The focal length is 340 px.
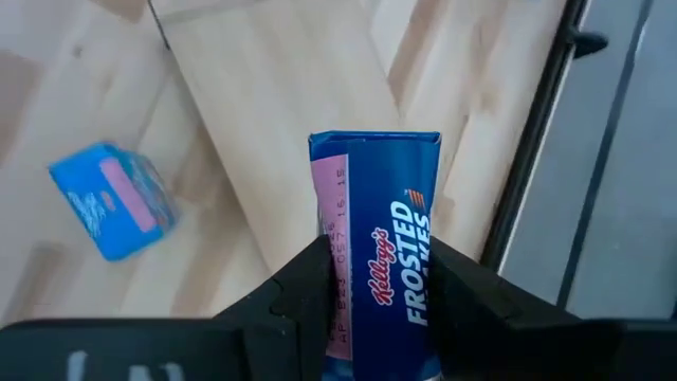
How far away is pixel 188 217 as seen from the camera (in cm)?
35.6

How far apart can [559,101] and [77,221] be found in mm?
626

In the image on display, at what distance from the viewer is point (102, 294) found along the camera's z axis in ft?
1.085

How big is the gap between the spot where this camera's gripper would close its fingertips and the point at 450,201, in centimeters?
37.9

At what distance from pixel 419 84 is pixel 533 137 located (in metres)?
0.192

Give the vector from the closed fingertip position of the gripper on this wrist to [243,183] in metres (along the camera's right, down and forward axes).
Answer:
(-0.103, -0.026, 0.214)

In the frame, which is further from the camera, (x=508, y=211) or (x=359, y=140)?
(x=508, y=211)

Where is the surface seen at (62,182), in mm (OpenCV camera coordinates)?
(-179, -6, 217)

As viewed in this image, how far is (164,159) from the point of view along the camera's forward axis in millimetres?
347

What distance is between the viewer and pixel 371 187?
0.288 feet

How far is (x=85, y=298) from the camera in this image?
32.6cm

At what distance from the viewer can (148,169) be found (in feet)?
1.017

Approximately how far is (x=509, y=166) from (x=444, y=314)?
46.7 cm

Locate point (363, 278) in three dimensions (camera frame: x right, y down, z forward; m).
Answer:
(0.006, 0.022, 0.087)

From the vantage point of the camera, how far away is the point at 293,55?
0.334m

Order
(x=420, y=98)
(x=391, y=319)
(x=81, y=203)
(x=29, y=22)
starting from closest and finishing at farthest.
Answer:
(x=391, y=319) → (x=81, y=203) → (x=29, y=22) → (x=420, y=98)

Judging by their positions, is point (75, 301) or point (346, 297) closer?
point (346, 297)

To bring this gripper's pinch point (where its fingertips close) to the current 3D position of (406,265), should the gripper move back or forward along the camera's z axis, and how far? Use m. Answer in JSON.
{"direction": "back", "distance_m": 0.023}

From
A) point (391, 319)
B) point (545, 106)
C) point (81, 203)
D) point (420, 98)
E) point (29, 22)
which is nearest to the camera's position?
point (391, 319)

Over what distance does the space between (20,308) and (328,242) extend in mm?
370

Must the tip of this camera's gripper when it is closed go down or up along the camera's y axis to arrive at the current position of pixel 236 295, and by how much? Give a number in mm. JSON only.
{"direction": "down", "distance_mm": 96}

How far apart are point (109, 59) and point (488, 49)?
460 mm

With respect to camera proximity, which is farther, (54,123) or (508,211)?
(508,211)

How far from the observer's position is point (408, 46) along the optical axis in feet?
1.429

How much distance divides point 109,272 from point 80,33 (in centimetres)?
23.0

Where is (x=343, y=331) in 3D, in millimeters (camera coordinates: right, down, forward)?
(0, 36, 88)

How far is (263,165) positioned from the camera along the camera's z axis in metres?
0.329
